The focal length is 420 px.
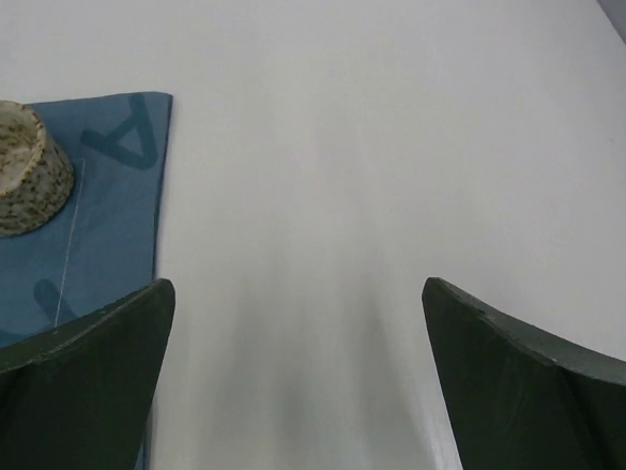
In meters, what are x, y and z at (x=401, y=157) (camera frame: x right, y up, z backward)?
(0.054, 0.047, -0.255)

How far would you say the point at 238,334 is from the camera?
0.208m

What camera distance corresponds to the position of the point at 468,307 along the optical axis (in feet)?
0.387

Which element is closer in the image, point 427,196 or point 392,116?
point 427,196

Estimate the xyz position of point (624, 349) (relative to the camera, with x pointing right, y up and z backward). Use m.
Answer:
(0.149, -0.055, -0.200)

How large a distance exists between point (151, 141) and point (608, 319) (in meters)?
0.274

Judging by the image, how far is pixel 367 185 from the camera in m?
0.246

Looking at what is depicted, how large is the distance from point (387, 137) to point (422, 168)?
0.099 ft

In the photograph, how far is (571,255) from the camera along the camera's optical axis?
0.731 feet

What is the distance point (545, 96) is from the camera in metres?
0.274

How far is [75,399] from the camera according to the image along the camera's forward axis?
8.5 centimetres

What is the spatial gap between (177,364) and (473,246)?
6.48 inches

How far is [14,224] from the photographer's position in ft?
0.741

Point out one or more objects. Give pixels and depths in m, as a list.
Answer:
- cup (4, 166): 0.253 m

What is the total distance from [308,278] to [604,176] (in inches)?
7.26

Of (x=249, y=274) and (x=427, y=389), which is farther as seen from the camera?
(x=249, y=274)

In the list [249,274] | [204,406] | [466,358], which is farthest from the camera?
[249,274]

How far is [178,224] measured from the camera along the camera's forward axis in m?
0.237
